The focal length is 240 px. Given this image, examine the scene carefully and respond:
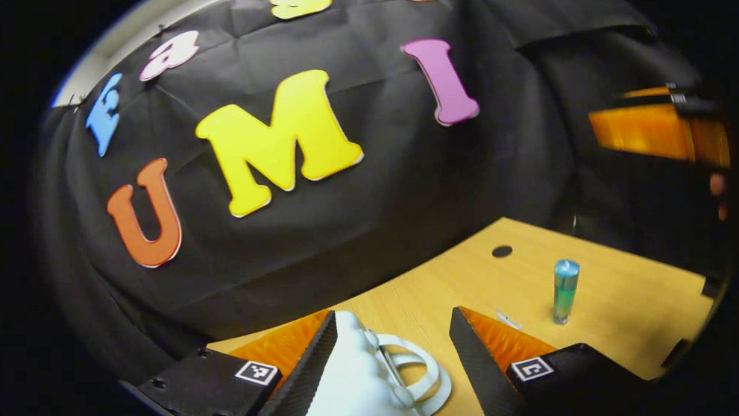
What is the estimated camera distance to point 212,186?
45.9cm

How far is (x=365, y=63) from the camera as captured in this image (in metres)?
0.49

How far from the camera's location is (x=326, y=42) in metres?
0.46

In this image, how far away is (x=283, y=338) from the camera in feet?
0.33

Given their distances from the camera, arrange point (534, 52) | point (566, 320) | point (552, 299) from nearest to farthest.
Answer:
1. point (566, 320)
2. point (552, 299)
3. point (534, 52)

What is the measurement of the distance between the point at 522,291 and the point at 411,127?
463mm

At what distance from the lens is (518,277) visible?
15.20 inches

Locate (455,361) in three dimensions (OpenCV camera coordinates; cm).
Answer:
(12.3, 26.9, 27.2)

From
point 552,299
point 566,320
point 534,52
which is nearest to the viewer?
point 566,320

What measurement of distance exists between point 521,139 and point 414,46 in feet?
1.38

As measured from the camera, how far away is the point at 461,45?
1.634ft

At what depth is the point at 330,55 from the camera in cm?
47.1

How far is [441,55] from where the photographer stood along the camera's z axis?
1.628 ft

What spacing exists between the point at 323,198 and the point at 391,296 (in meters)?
0.29

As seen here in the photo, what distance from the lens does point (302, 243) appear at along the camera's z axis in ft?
1.68

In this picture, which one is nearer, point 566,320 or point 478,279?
point 566,320

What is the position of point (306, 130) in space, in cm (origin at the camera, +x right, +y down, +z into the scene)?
(-14.2, -19.1, 48.3)

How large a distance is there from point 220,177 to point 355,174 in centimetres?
31.6

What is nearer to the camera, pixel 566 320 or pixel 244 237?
pixel 566 320

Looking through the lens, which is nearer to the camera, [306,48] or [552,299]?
[552,299]

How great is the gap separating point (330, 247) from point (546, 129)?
2.343 feet

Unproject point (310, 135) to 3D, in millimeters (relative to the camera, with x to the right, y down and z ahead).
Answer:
(-132, -179, 486)

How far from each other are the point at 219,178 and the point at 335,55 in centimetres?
43.2
